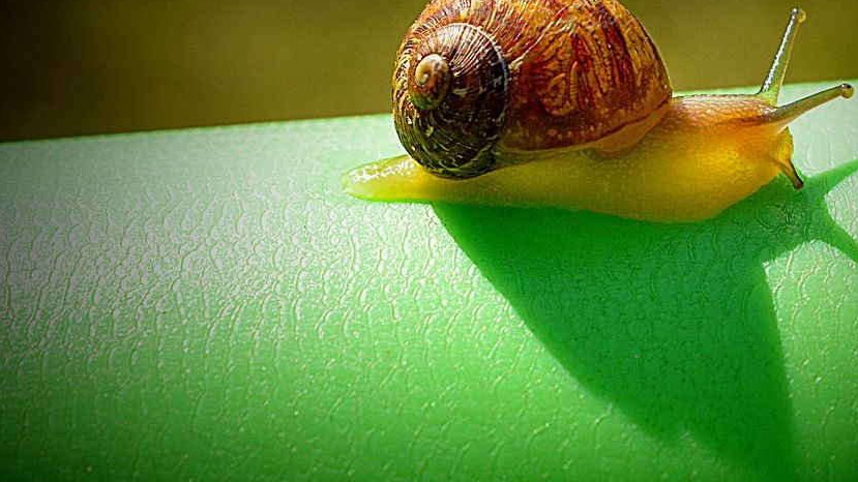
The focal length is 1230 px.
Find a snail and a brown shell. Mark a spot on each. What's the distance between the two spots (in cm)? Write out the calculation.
Snail: pixel (569, 110), depth ≈ 12.8 cm
Brown shell: pixel (523, 71), depth ≈ 12.7 cm
Offset in the image plane ≈ 0.6 cm
Depth offset = 12.8 − 12.7 = 0.1 cm
Total distance = √(offset in the image plane² + depth offset²) = √(0.6² + 0.1²) = 0.6 cm
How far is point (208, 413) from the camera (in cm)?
11.1
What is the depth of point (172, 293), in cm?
12.1
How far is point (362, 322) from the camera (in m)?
0.118
